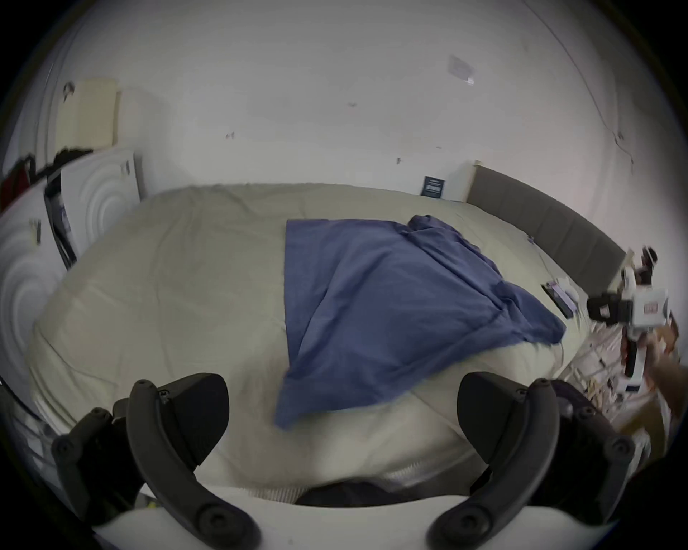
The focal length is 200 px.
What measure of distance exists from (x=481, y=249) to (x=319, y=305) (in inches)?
24.67

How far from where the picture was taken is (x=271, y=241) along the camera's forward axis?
0.460 metres

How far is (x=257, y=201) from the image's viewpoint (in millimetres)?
678

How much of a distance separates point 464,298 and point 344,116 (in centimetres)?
108.8

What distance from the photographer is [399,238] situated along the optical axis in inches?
20.44

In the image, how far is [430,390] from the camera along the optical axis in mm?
232

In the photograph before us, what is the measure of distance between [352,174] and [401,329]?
1.065 m

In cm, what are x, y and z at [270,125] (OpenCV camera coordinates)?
(-38.6, -79.2, 83.4)

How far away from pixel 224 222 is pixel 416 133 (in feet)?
3.934

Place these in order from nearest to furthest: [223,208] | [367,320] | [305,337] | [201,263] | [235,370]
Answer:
[235,370]
[305,337]
[367,320]
[201,263]
[223,208]

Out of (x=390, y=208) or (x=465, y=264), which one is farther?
(x=390, y=208)

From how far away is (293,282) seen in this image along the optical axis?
35.6cm

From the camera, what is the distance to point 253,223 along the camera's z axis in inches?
20.68

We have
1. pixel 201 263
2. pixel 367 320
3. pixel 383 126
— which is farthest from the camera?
pixel 383 126

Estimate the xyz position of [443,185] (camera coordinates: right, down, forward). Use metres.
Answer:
(0.719, -0.660, 1.281)

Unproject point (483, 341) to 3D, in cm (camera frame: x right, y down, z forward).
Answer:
(24.1, 11.3, 28.7)

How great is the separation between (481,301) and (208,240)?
0.640 m

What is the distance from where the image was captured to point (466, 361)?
0.888ft

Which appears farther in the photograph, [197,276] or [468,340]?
[197,276]

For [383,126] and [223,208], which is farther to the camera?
[383,126]

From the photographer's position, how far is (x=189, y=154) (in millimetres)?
781

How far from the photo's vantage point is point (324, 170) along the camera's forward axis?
1061 mm

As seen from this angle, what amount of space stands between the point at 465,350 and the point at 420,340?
83 millimetres
